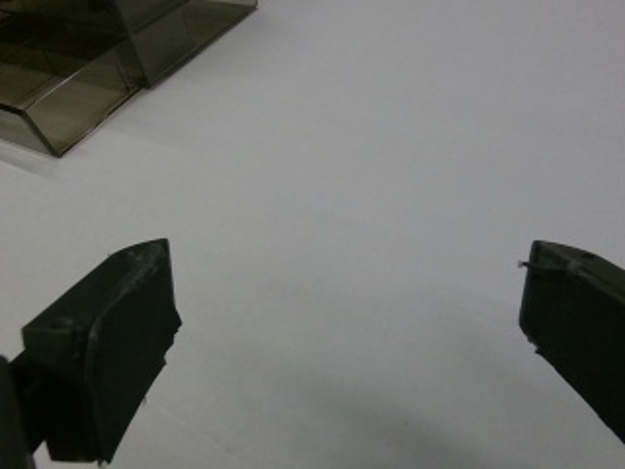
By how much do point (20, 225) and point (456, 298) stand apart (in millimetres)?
203

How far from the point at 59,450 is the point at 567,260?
0.306 feet

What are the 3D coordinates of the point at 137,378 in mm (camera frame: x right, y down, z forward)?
(-30, 25, 73)

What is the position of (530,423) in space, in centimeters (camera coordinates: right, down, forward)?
(6.3, 5.5, 12.3)

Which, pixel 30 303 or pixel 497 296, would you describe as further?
pixel 30 303

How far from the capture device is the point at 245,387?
0.458 feet

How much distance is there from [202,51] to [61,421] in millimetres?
299

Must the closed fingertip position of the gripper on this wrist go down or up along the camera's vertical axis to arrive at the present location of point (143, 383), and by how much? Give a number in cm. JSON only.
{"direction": "down", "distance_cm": 2.0}

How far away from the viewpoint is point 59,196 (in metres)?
0.22

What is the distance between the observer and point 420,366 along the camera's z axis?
13.8 centimetres

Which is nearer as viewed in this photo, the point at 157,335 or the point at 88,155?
the point at 157,335

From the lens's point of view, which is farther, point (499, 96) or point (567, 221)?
point (499, 96)

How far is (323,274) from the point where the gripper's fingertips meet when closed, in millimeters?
55

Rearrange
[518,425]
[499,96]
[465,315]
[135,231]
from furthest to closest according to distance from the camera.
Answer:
[499,96], [135,231], [465,315], [518,425]

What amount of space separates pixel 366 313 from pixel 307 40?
0.741 feet

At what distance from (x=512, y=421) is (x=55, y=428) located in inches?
4.63

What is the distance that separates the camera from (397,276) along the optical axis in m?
0.16

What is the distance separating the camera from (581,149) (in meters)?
0.20

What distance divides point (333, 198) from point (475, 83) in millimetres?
121

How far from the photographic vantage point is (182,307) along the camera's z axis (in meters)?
0.16

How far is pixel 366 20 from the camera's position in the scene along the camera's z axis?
0.32 m

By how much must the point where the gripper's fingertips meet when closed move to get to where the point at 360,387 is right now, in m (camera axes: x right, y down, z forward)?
(0.007, 0.042, 0.023)

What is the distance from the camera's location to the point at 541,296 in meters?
0.09

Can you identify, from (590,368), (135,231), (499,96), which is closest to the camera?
(590,368)

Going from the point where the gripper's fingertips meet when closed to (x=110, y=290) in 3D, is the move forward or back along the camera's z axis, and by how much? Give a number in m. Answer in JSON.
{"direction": "back", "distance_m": 0.043}

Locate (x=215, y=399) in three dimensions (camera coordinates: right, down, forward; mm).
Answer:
(-31, 54, 138)

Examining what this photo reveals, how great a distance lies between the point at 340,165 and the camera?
20.9cm
